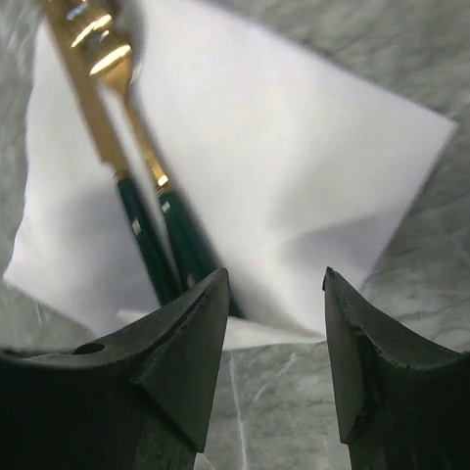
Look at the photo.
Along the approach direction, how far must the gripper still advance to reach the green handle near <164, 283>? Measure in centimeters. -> around 2.7 centimeters
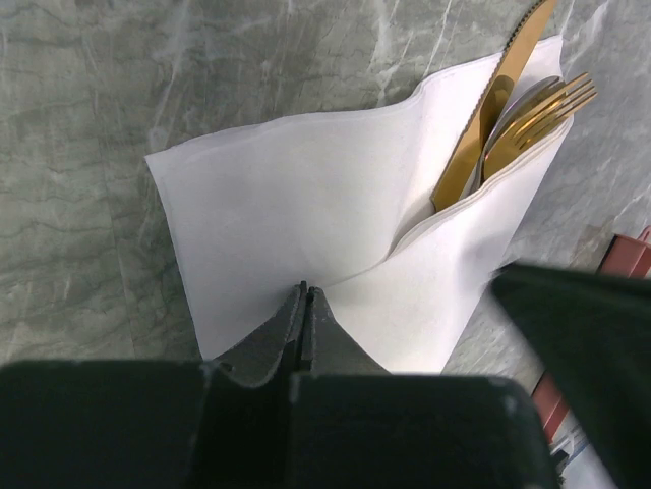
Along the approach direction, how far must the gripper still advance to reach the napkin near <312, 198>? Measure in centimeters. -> around 2.0 centimeters
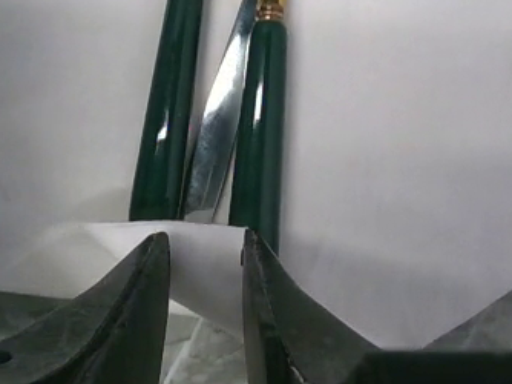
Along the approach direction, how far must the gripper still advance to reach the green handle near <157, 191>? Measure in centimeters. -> around 2.7 centimeters
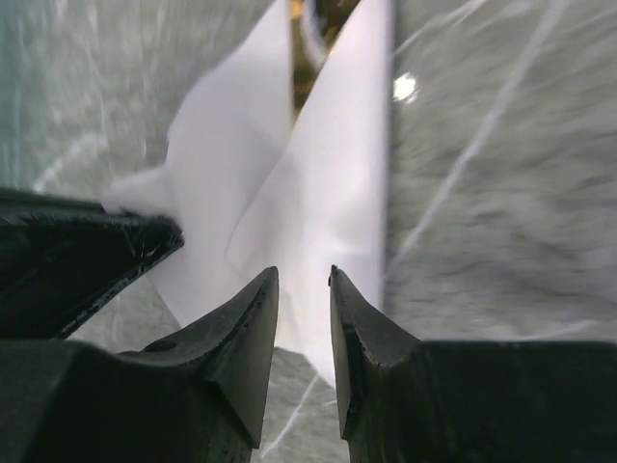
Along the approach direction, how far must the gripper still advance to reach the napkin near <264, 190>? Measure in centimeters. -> around 7.0 centimeters
